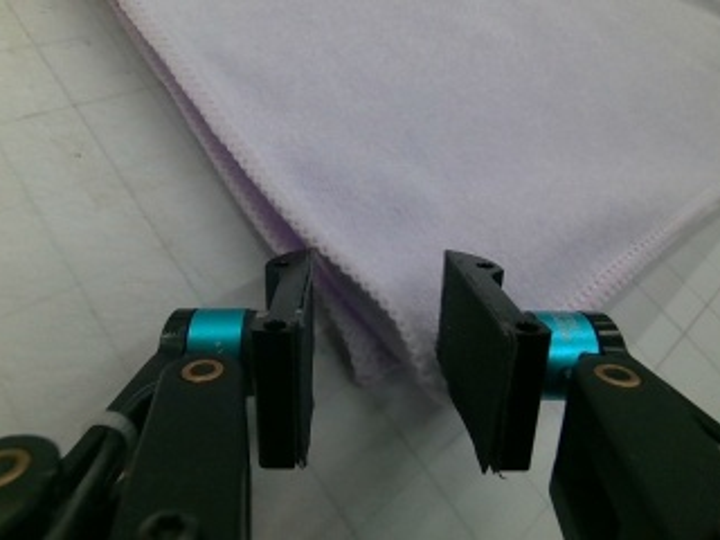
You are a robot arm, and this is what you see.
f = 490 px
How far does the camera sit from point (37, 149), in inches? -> About 4.4 in.
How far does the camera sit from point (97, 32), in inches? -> About 5.3 in.
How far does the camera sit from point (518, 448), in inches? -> About 2.9 in.
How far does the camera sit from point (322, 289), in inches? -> About 4.0 in.
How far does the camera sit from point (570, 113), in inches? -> About 7.7 in.
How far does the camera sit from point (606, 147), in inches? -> About 7.6 in.
